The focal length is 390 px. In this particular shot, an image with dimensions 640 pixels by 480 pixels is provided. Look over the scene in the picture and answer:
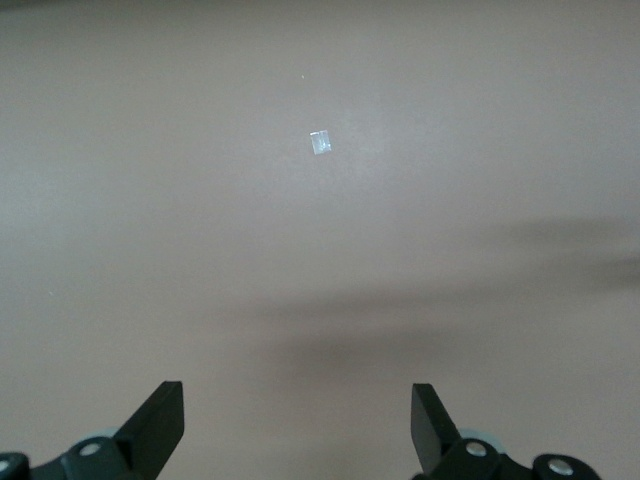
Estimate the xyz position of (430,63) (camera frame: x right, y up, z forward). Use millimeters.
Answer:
(142, 239, 509)

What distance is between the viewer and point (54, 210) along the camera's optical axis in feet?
1.89

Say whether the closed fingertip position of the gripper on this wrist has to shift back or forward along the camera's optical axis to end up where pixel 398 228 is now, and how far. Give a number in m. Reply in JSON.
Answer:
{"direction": "forward", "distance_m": 0.373}

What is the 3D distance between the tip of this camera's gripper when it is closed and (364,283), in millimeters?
392

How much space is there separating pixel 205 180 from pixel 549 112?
0.47 meters

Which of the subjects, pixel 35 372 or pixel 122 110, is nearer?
pixel 122 110

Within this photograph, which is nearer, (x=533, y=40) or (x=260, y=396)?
(x=533, y=40)

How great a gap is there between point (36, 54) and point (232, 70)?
288 millimetres

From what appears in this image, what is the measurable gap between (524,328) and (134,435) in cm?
54.5

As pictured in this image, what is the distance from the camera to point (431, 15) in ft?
1.65

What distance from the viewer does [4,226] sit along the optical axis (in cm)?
58.7

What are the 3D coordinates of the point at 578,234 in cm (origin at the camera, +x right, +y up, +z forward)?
(34.4, 1.3, 51.8)

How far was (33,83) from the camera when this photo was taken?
0.56 m

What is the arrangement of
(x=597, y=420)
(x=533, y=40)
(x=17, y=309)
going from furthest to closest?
(x=17, y=309) → (x=597, y=420) → (x=533, y=40)

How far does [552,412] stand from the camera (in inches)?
21.50

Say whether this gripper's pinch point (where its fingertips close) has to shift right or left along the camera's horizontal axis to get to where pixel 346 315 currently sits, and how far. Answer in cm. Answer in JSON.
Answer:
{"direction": "right", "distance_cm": 4.4}

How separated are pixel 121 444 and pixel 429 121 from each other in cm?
50.4

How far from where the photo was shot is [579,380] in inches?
21.21

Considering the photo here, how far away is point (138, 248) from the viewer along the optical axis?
57.3cm

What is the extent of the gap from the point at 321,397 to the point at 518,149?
444 mm

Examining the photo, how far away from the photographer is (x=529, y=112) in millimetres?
505

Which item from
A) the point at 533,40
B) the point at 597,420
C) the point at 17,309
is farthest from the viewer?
the point at 17,309

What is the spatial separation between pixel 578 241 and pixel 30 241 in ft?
2.60

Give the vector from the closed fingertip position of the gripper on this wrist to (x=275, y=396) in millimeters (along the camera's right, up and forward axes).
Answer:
(-61, -166, 415)

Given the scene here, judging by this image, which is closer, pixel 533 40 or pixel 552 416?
pixel 533 40

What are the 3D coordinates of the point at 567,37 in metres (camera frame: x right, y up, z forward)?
(0.312, 0.265, 0.491)

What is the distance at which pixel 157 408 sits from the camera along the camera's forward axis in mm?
127
